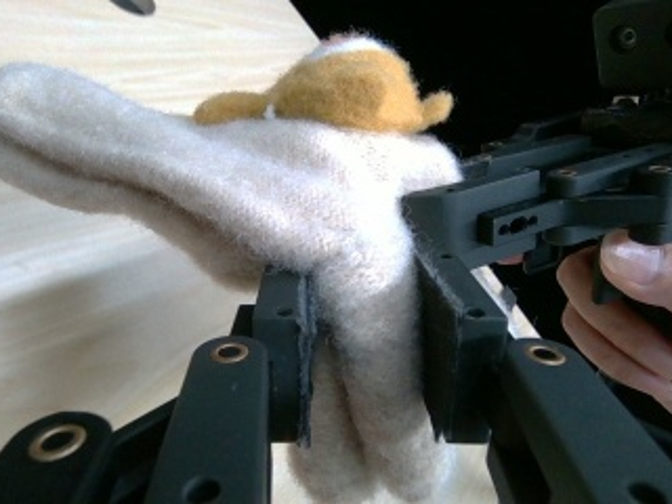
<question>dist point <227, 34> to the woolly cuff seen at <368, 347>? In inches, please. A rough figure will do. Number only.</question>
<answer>17</answer>
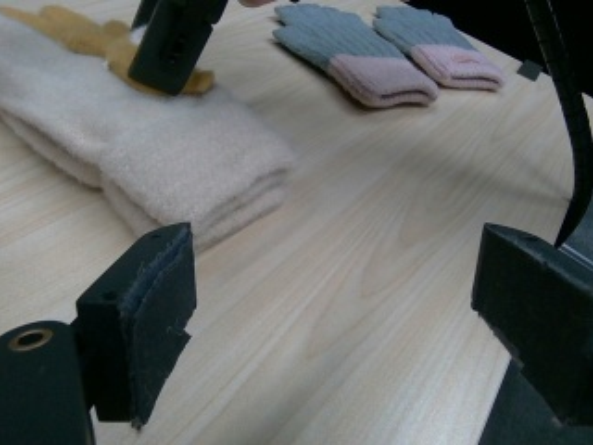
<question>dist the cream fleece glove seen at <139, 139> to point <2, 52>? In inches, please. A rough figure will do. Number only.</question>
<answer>4</answer>
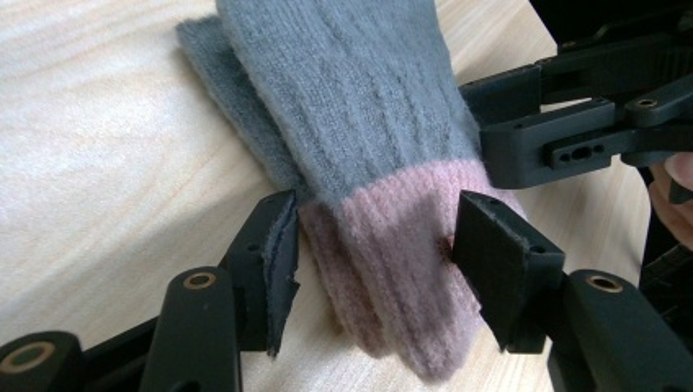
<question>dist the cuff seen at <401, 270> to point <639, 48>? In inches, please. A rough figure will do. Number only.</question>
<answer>6</answer>
